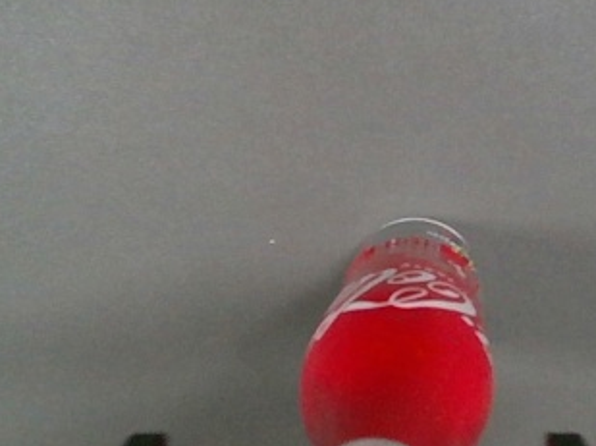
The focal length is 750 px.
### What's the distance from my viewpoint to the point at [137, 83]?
30.1 centimetres

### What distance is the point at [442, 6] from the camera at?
27.5 centimetres

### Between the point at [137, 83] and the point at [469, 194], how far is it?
13.7 centimetres

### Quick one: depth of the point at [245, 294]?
31.0 centimetres

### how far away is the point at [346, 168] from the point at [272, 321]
7.0 centimetres

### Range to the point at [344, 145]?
29.1 centimetres

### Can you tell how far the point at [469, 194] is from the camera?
28.6 centimetres

